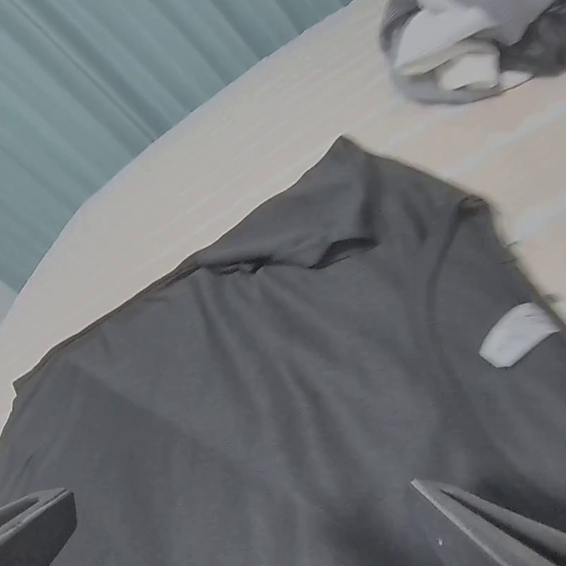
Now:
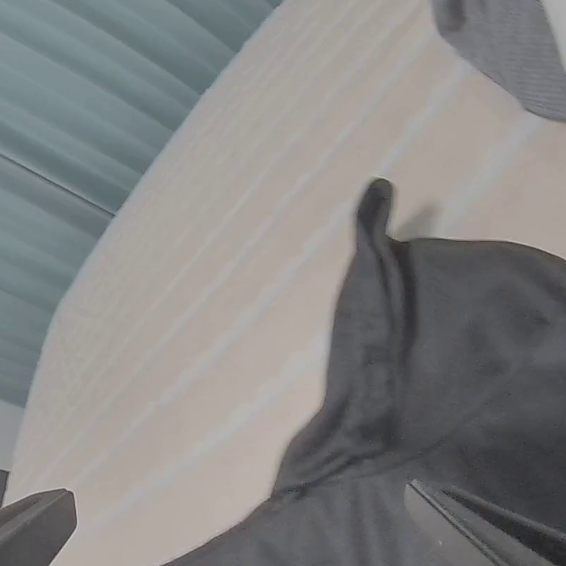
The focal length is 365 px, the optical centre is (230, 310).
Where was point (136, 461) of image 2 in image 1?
[127, 265]
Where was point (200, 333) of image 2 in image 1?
[194, 195]
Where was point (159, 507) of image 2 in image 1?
[135, 281]
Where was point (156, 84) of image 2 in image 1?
[224, 40]
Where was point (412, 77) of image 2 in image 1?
[366, 73]
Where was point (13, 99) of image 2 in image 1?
[98, 16]
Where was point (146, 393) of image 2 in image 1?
[147, 230]
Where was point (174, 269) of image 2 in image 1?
[191, 166]
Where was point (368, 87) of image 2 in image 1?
[344, 75]
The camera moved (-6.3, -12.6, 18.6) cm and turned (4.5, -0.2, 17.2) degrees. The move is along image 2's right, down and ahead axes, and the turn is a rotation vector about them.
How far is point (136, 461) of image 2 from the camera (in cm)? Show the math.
Same point in image 1: (127, 265)
Lens distortion: too large to triangulate
Estimated depth ≈ 33.9 cm
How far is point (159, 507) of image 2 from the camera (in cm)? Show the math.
Same point in image 1: (135, 281)
Lens distortion: too large to triangulate
Estimated depth ≈ 27.6 cm
